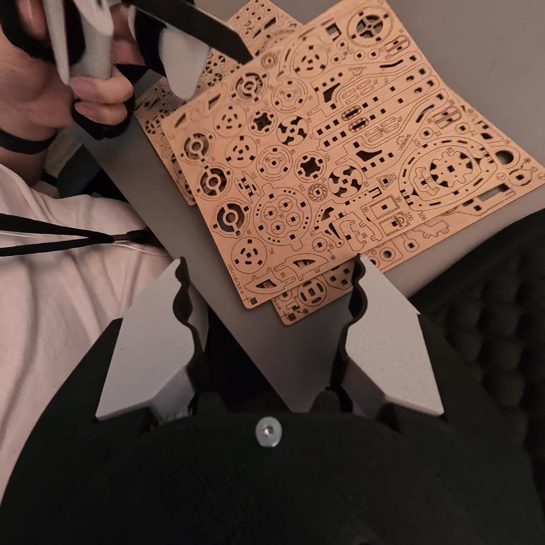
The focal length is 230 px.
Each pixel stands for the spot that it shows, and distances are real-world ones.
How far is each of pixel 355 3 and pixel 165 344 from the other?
0.803 feet

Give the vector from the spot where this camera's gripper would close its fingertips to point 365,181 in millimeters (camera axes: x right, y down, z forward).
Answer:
(64, -47, -1)

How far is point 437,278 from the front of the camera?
13.4 cm

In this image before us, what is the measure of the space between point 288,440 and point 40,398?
0.184 m

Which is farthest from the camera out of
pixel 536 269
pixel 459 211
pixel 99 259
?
pixel 99 259

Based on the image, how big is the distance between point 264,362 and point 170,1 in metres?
0.259

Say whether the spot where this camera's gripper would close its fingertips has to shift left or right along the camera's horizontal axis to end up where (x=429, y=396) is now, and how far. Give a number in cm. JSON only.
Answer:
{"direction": "right", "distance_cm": 4.3}

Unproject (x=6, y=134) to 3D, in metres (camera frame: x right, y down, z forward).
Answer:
(-0.242, -0.126, 0.208)

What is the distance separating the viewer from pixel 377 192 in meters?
0.150

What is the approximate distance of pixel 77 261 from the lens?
20.8 centimetres

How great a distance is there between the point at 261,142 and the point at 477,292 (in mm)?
161

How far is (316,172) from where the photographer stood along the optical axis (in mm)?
158

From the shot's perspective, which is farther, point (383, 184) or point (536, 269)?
point (383, 184)

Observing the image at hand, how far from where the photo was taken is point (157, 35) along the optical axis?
177 mm

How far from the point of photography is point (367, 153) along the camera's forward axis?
0.153m

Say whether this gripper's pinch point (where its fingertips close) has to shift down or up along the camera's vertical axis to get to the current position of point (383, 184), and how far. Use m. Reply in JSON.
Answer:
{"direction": "up", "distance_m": 0.045}

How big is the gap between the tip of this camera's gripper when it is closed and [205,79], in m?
0.210

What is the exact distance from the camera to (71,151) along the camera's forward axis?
494mm

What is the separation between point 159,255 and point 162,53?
0.554 ft

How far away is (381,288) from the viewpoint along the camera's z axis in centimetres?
10.0

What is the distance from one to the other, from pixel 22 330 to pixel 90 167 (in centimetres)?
39.4

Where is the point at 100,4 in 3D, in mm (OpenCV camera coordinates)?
(-118, -183, 156)

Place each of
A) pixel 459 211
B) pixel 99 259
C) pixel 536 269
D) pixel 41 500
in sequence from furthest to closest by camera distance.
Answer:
pixel 99 259 > pixel 459 211 > pixel 536 269 > pixel 41 500

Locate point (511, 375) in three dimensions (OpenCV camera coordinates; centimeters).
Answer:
(11.0, 4.7, 10.5)

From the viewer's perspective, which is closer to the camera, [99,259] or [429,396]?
[429,396]

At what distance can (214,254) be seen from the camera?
0.185 metres

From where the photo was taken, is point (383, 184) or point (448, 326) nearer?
point (448, 326)
